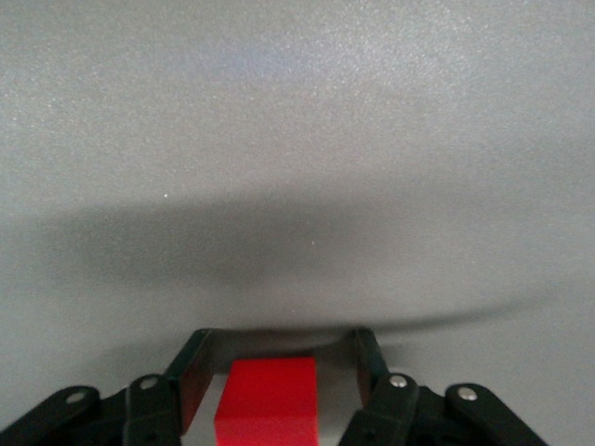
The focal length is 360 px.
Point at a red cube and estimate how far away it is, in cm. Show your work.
Position in the image: (267, 404)
Opposite edges: (220, 401), (316, 401)
Span in the image = 316 - 220 = 96 px
Physical span ~ 3.3 cm
Distance = focal length * physical span / span in the image = 360 * 3.3 / 96 = 12.4 cm
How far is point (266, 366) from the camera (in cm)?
14.4
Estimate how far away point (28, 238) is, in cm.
14.0
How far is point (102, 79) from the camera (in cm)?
12.9
